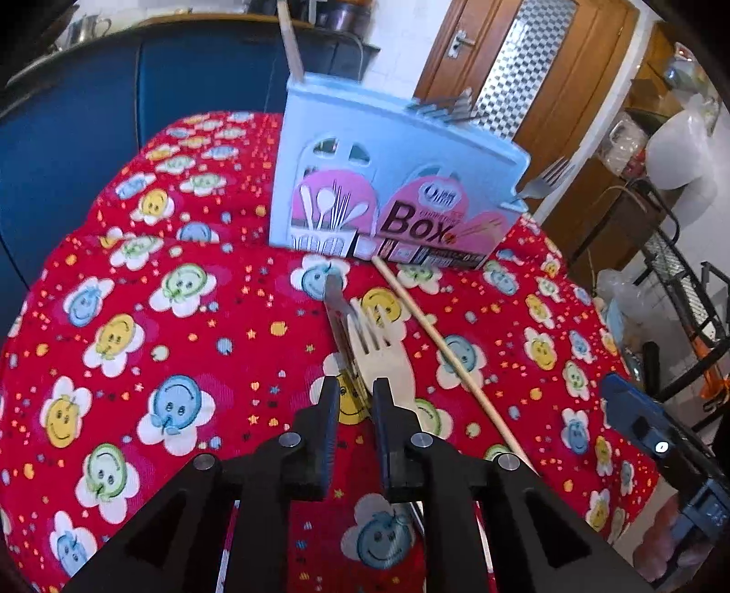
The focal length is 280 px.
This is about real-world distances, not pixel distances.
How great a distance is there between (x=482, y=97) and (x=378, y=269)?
1.438 m

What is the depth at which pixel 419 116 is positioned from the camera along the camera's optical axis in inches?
4.59

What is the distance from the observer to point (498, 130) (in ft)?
3.557

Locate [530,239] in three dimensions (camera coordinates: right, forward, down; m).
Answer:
(0.227, 0.313, -0.097)

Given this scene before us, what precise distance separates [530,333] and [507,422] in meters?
0.087

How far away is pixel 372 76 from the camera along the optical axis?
3.622 ft

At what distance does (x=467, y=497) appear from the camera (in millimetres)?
53

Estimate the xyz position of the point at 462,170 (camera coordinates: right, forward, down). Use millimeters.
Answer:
(62, 146, -85)

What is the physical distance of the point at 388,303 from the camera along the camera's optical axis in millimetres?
176

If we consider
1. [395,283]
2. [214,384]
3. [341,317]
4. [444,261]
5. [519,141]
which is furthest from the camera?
[519,141]

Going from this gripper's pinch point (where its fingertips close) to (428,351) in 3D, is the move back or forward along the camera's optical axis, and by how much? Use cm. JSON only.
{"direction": "forward", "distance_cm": 3.2}

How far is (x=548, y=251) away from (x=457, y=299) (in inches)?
9.29

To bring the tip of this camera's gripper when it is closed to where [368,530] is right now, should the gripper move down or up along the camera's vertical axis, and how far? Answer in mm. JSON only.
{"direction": "down", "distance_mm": 61}

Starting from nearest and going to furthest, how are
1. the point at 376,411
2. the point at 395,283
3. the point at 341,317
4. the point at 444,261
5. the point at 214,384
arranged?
the point at 376,411 < the point at 214,384 < the point at 341,317 < the point at 395,283 < the point at 444,261

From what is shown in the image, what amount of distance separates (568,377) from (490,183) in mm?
165

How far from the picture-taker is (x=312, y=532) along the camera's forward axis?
91 mm

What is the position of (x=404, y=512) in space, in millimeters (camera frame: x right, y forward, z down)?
(21, 105, 92)

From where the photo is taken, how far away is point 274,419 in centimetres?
11.8

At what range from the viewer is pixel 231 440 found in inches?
4.18

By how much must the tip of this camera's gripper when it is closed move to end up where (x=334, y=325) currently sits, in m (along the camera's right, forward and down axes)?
(-0.013, 0.020, -0.028)

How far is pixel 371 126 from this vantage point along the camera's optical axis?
0.121 meters

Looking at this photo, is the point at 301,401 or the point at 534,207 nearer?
the point at 301,401

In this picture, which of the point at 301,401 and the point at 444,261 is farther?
the point at 444,261

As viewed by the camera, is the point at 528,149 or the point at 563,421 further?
the point at 528,149

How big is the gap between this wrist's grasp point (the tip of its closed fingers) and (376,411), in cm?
3.6

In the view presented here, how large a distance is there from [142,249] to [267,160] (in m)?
0.165

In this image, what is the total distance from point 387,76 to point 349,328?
1.559 m
